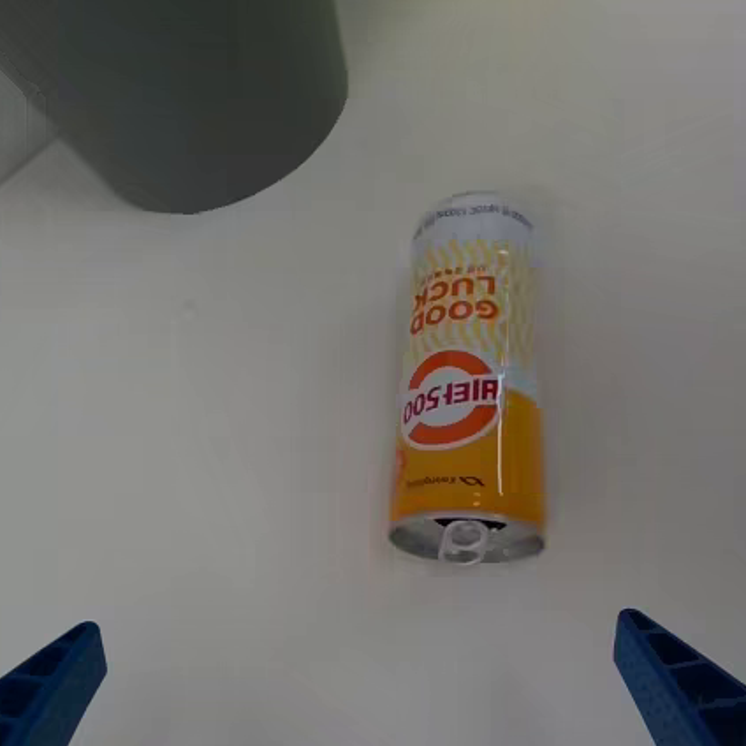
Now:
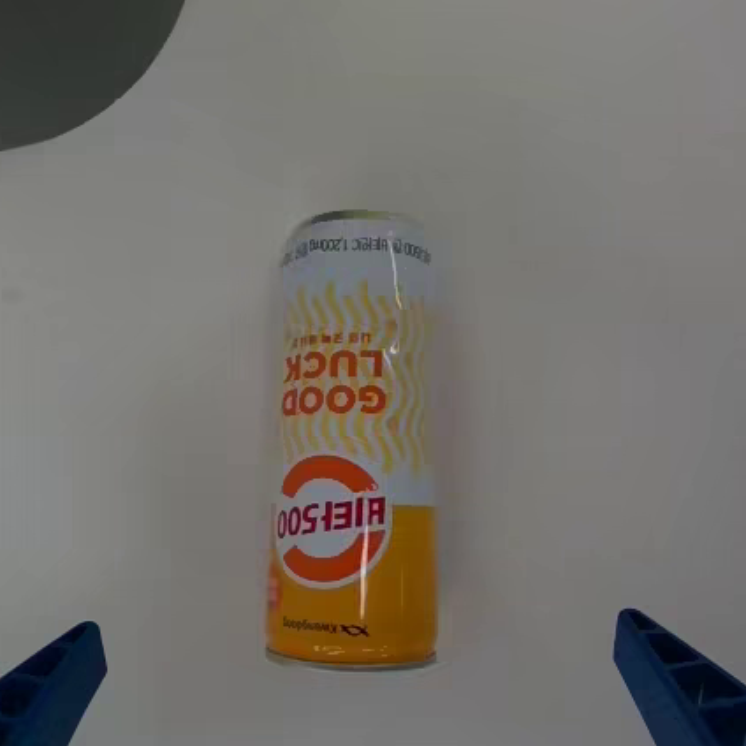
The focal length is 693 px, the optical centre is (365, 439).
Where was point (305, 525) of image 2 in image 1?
[428, 404]
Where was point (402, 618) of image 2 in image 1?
[514, 479]
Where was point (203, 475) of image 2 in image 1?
[335, 424]
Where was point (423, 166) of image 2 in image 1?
[525, 196]
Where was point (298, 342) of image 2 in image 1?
[425, 280]
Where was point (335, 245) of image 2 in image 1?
[456, 212]
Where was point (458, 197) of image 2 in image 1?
[554, 213]
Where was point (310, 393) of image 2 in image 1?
[435, 310]
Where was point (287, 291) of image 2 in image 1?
[417, 250]
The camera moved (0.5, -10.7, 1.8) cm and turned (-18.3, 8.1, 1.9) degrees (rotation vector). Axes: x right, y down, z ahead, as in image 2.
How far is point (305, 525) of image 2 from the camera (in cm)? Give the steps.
Match in image 1: (428, 404)
Lens distortion: small
Corrected for the turn = (428, 404) rotated by (18.3, -8.1, -1.9) degrees = (325, 170)
Shift in y = 170 - 525 = -355 px
Pixels from centre = 170 - 439 = -269 px
Depth = (focal length × move down - pixels from centre × move ahead) / shift = (693 × (-10.7) - (-269) × 1.8) / (-355) = (-7415.1 - (-484.2)) / (-355) = -6930.9 / (-355) = 19.5 cm
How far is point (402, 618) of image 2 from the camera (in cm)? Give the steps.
Match in image 1: (514, 479)
Lens distortion: small
Corrected for the turn = (514, 479) rotated by (18.3, -8.1, -1.9) degrees = (414, 251)
Shift in y = 251 - 618 = -367 px
Pixels from centre = 251 - 439 = -188 px
Depth = (focal length × move down - pixels from centre × move ahead) / shift = (693 × (-10.7) - (-188) × 1.8) / (-367) = (-7415.1 - (-338.4)) / (-367) = -7076.7 / (-367) = 19.3 cm
